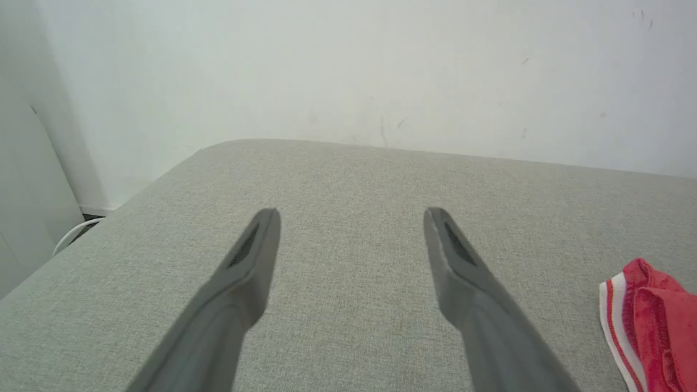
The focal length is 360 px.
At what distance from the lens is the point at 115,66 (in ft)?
2.464

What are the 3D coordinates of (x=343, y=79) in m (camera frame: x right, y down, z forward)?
(-0.011, -0.220, 0.665)

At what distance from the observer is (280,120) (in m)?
0.742

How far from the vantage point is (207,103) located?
0.757 meters

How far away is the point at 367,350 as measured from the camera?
0.247m

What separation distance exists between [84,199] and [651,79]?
4.380 ft

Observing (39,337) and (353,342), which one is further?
(39,337)

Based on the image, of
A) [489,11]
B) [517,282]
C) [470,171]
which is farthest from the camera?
[489,11]

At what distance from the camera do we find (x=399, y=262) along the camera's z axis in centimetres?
30.6

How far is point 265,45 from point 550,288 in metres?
0.609

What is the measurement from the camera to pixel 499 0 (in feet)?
1.752

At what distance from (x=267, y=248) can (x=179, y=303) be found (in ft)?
0.792

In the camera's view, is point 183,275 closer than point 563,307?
No

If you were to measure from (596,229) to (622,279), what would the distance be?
0.122 metres

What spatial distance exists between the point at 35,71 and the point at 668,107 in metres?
1.303

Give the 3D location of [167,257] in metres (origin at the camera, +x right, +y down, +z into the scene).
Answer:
(-0.164, 0.056, 0.335)

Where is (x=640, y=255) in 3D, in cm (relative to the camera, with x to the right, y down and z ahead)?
(25.6, 5.3, 30.2)

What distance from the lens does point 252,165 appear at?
1.617ft

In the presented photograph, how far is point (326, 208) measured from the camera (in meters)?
0.381

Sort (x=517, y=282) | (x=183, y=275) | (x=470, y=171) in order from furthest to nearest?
1. (x=470, y=171)
2. (x=183, y=275)
3. (x=517, y=282)

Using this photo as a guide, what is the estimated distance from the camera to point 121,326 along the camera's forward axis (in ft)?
0.917

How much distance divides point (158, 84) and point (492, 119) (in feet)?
2.256

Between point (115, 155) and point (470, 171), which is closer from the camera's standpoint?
point (470, 171)
